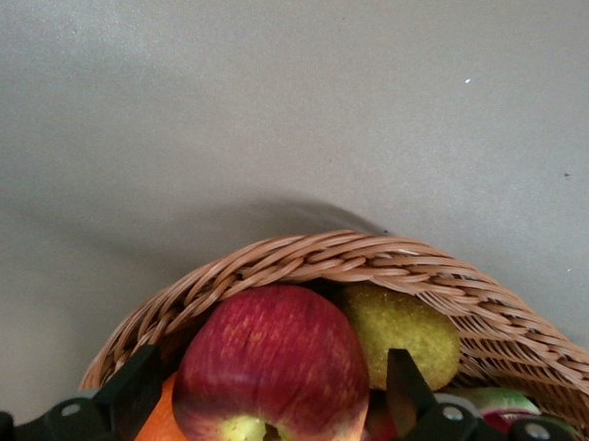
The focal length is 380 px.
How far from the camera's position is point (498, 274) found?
23.0 centimetres

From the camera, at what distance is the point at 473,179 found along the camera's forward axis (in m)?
0.215

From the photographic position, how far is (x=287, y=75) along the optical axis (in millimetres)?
198

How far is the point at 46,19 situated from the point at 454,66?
0.674 feet

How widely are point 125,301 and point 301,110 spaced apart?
14.6cm

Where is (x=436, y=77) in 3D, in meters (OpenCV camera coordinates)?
(0.075, -0.076, 0.202)

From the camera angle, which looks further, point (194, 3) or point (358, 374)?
point (194, 3)

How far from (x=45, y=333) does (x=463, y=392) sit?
0.759 ft

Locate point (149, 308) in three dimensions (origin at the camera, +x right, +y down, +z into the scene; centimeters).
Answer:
(-5.8, 3.5, 15.5)

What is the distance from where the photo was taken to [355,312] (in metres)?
0.172

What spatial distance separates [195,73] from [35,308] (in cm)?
16.1

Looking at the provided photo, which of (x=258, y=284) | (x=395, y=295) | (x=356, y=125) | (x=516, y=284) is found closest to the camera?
(x=258, y=284)

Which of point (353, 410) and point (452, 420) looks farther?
point (353, 410)

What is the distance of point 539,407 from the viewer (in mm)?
218

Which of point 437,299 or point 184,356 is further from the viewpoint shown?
point 437,299

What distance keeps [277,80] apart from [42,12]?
116mm

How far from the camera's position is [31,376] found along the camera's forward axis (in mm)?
228

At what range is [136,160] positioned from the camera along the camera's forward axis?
203 mm

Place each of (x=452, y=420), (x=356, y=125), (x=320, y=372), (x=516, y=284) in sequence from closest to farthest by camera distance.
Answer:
(x=452, y=420) < (x=320, y=372) < (x=356, y=125) < (x=516, y=284)

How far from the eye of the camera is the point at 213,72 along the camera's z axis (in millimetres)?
195

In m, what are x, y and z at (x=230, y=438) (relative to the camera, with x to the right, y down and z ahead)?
(-0.022, 0.073, 0.127)

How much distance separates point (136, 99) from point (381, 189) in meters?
0.138

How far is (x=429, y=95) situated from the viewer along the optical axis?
204 millimetres
